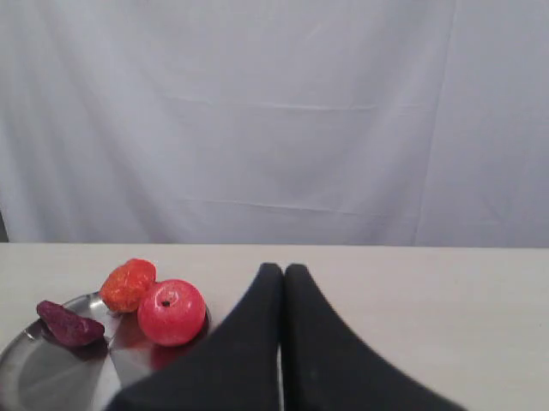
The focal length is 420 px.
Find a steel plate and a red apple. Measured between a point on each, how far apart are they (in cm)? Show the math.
Steel plate: pixel (46, 376), depth ≈ 51.2 cm
Red apple: pixel (172, 306), depth ≈ 51.1 cm
Difference across the image ≈ 17.3 cm
Depth difference = 51.2 - 51.1 = 0.1 cm
Straight-line distance = √(difference across the image² + depth difference²) = √(17.3² + 0.1²) = 17.3 cm
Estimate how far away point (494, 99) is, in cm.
88.8
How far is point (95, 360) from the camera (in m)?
0.53
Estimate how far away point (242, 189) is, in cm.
114.4
